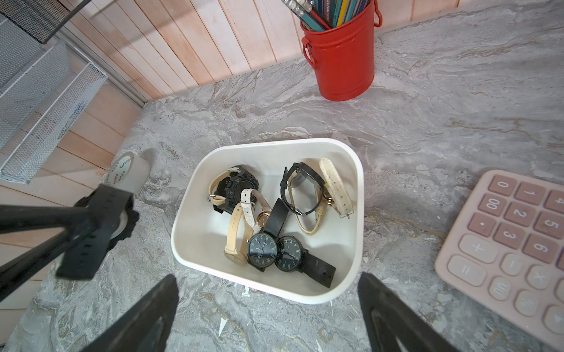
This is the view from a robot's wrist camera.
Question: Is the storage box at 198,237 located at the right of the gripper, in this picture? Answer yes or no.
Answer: no

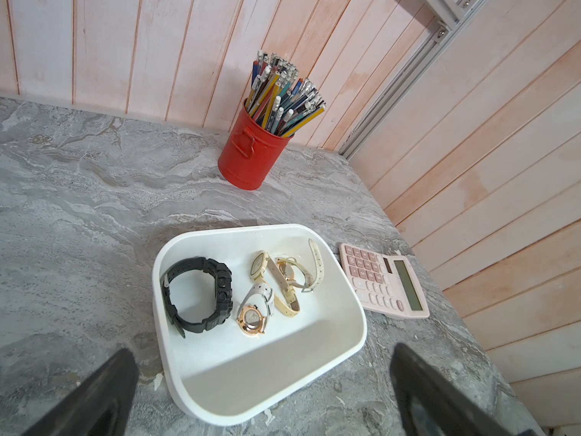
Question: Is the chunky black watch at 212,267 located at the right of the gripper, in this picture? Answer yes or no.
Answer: no

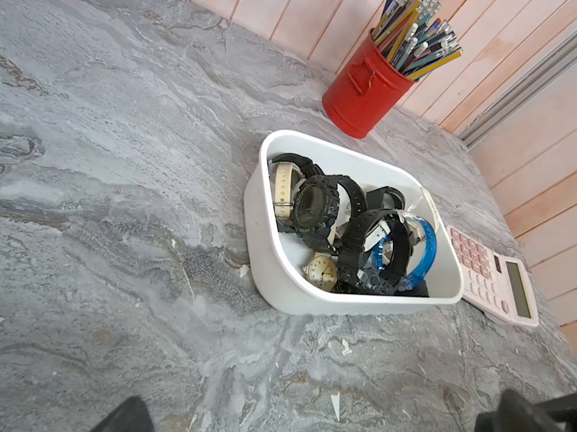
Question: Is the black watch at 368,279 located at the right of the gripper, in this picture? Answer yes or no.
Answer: yes

